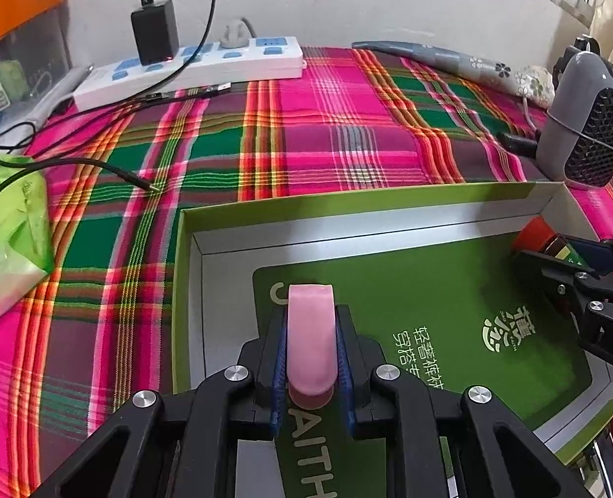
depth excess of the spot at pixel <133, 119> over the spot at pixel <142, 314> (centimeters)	9.7
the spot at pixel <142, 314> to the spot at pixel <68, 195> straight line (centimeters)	12.7
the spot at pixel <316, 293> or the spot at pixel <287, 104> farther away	spot at pixel <287, 104>
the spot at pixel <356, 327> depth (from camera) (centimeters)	13.2
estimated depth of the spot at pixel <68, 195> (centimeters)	17.1
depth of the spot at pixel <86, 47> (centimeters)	34.1
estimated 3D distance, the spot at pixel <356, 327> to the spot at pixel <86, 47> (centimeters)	61.3
